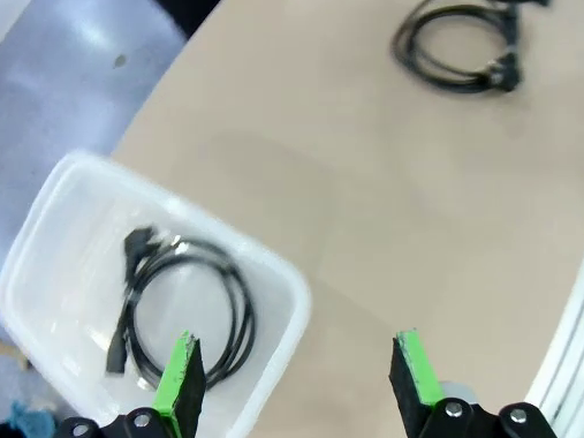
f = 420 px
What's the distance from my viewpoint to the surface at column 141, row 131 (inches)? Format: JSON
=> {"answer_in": 21.7}
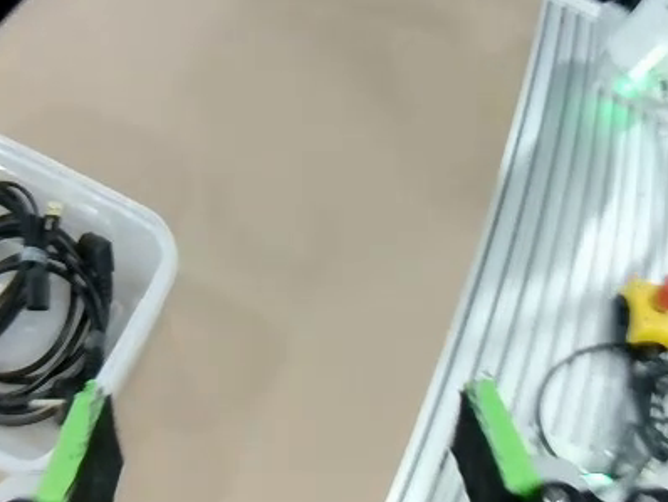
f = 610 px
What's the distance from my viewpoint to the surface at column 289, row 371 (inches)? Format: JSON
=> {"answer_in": 20.0}
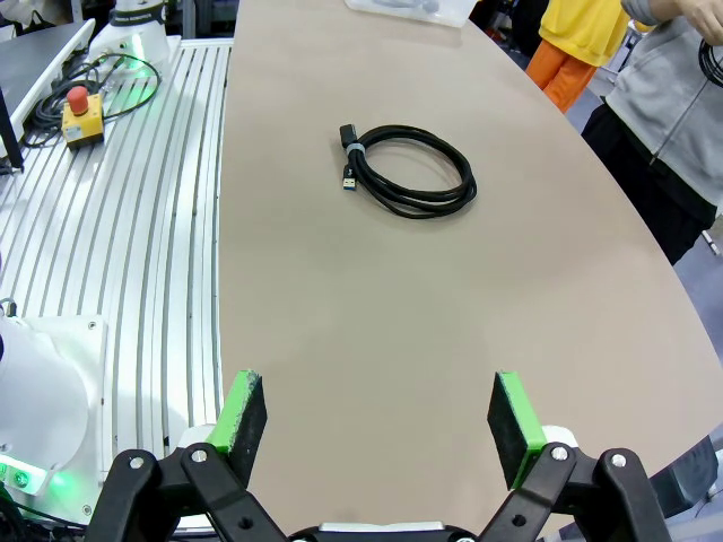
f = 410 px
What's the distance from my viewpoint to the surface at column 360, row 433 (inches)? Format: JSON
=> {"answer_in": 11.0}
